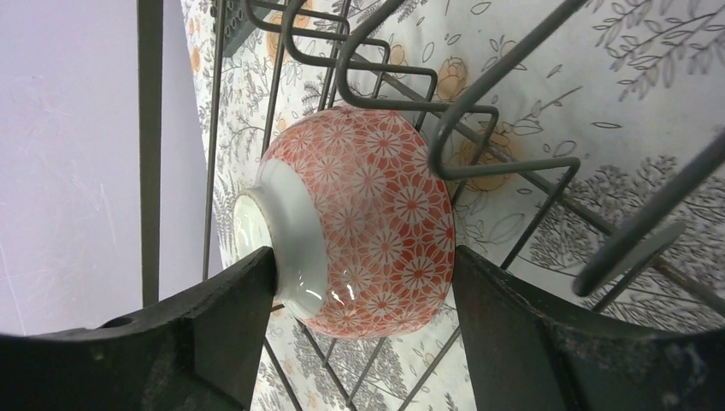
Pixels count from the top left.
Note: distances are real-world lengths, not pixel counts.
Straight-line distance, the point at <230, 230> to the point at <284, 200>: 33.4 centimeters.
Straight-line distance, the point at <207, 305> to the point at <63, 207>: 47.1 centimeters.
Straight-line distance, the point at <156, 218> to the point at <328, 153>: 13.4 centimeters.
The point at <156, 218> has a depth from the camera of 21.3 centimeters.
The point at <63, 207> is at a depth of 43.2 centimeters.
In this image, the depth of the point at <73, 234> is roughly 43.7 centimeters.
The camera is separated from the point at <328, 153> by 13.8 centimeters.
From the viewpoint of this photo, the point at <230, 230> is 44.4 centimeters away.
